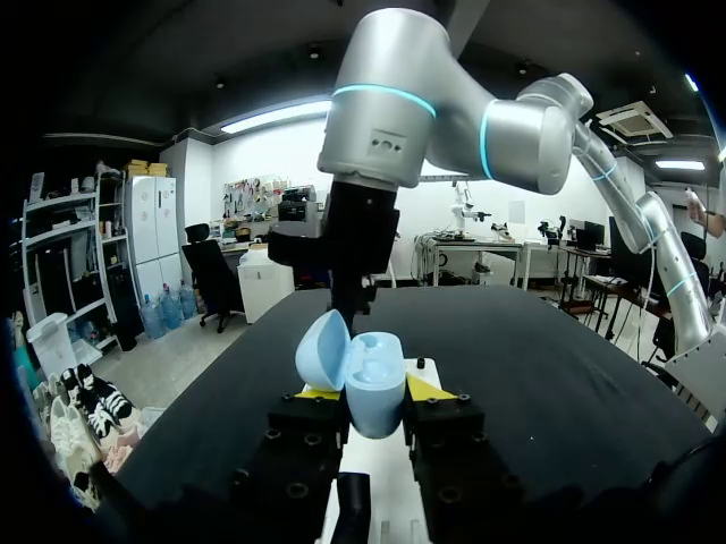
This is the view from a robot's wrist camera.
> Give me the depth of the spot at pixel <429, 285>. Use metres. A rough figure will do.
Approximately 2.71 meters.
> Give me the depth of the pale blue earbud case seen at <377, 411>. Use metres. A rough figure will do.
Approximately 0.09 meters.
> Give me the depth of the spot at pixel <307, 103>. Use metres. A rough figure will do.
Approximately 2.12 meters.
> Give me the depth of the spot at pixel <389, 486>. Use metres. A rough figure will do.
Approximately 0.13 meters.
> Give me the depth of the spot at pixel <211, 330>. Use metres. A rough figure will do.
Approximately 2.03 meters.
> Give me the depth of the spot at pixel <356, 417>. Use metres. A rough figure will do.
Approximately 0.09 meters.
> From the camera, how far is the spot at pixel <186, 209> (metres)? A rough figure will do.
Approximately 2.43 meters.
